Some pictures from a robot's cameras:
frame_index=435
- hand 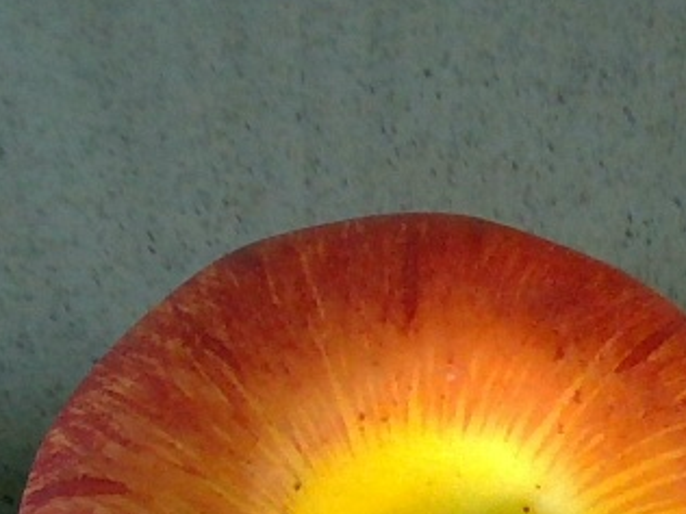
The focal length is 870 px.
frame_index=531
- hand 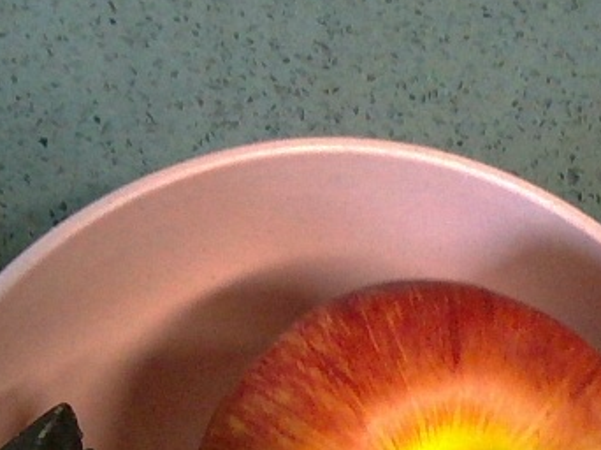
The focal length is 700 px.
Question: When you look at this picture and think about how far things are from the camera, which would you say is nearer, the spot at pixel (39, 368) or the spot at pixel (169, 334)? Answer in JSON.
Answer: {"answer": "spot at pixel (39, 368)"}

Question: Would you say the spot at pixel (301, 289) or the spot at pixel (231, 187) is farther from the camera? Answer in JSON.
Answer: {"answer": "spot at pixel (301, 289)"}

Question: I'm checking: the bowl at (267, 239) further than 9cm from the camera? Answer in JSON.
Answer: {"answer": true}

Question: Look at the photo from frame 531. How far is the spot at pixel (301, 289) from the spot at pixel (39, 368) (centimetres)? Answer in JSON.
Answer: {"answer_cm": 5.3}

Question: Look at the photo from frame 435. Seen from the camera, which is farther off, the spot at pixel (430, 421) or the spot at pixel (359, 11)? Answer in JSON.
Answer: {"answer": "spot at pixel (359, 11)"}

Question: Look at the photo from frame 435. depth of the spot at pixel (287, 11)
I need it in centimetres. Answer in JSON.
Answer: {"answer_cm": 33.6}

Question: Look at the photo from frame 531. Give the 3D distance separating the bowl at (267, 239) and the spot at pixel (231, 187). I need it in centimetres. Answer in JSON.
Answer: {"answer_cm": 1.6}

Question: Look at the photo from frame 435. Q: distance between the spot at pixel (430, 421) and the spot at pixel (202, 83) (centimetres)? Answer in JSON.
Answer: {"answer_cm": 26.1}

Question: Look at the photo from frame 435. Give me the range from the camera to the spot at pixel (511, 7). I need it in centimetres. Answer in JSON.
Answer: {"answer_cm": 33.8}

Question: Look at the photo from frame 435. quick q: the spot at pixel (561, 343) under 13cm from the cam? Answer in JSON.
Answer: {"answer": true}

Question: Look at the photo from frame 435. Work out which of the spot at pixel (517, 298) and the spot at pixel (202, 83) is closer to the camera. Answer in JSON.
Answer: {"answer": "spot at pixel (517, 298)"}

